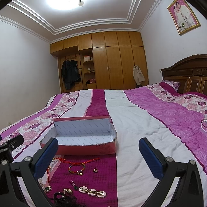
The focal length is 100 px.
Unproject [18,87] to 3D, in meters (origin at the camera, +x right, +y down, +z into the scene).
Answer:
(-1.701, -0.373, 1.389)

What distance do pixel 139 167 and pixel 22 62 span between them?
8.199ft

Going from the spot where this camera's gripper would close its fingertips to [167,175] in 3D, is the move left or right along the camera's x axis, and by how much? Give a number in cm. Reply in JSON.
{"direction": "right", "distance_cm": 5.3}

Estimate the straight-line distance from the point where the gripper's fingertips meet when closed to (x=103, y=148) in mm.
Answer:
181

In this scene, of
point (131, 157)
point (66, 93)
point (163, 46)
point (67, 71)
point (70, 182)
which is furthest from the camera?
point (67, 71)

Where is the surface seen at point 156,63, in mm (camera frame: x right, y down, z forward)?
(1351, -1036, 2066)

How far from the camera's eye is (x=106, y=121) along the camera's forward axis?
0.430 m

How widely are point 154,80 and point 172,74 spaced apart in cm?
89.0

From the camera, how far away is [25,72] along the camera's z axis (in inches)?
62.69

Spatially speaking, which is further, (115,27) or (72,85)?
(72,85)

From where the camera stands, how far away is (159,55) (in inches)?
72.48

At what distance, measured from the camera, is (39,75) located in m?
2.116

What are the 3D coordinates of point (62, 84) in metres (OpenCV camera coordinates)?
(-1.501, -0.714, 3.359)

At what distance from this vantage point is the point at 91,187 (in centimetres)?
16.6

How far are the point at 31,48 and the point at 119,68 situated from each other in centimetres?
250.1

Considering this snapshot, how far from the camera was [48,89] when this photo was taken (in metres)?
2.590

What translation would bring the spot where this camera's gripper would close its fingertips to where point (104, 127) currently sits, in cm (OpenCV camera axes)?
(1.1, 6.4, 31.3)

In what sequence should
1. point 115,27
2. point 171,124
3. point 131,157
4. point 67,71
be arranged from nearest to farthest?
point 131,157 < point 171,124 < point 115,27 < point 67,71

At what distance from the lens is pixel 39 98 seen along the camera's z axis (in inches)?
83.58

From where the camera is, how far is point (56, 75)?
10.138ft

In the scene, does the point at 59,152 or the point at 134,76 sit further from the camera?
the point at 134,76

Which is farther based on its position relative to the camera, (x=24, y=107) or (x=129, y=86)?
(x=129, y=86)

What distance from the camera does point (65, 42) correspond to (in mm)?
2543

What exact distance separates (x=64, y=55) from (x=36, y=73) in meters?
1.518

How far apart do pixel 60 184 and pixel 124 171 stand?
174 mm

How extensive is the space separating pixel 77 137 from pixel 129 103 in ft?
2.285

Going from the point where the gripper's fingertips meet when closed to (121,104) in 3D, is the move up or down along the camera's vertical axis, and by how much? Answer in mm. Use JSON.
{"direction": "up", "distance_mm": 41}
